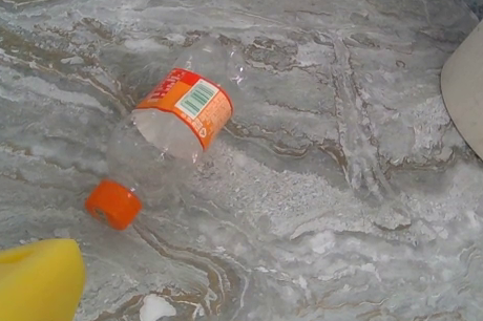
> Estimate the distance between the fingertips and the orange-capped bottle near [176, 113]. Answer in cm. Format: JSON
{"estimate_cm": 19.7}
